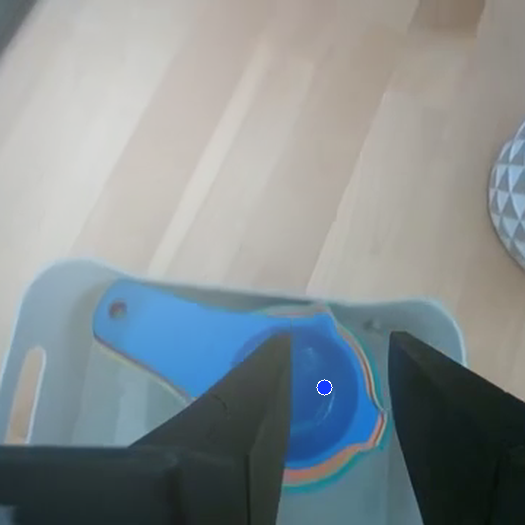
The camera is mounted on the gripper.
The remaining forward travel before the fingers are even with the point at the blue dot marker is 91 millimetres.
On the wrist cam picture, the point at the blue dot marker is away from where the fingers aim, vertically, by 72 millimetres down.
